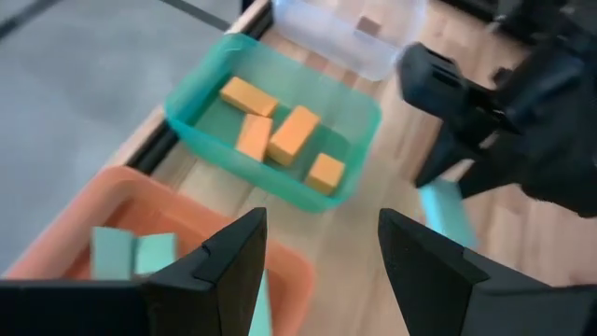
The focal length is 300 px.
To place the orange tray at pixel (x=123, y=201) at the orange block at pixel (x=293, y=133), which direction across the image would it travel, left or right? Right.
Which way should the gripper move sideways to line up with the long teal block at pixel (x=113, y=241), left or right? Left.
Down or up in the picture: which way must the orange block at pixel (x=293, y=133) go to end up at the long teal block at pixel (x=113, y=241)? Down.
